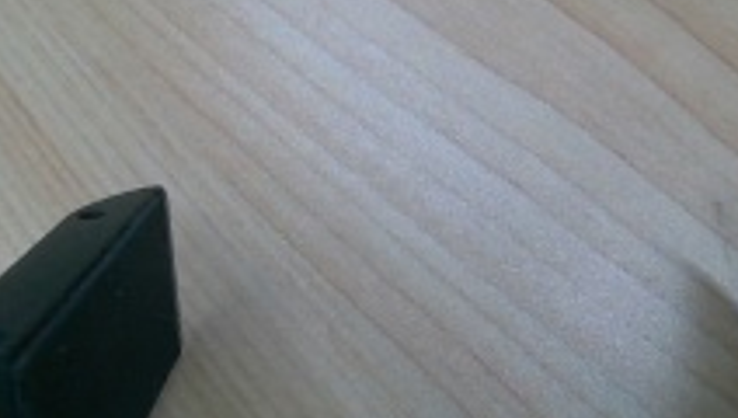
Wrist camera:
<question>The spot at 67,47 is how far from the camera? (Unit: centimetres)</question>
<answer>12.8 centimetres.</answer>
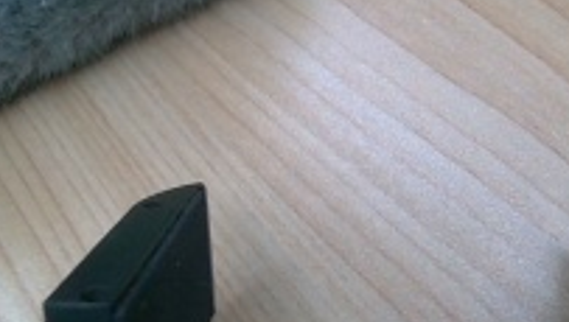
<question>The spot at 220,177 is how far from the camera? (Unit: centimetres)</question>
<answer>12.2 centimetres.</answer>
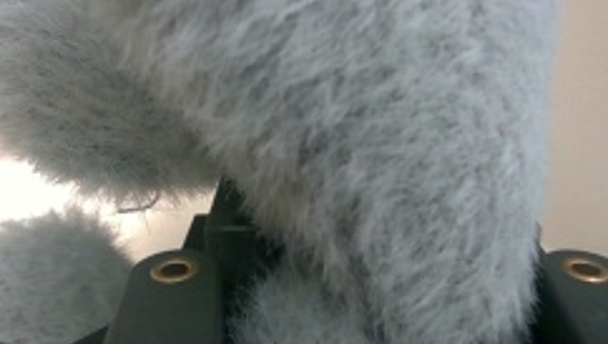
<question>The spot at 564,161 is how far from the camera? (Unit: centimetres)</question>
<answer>25.4 centimetres.</answer>
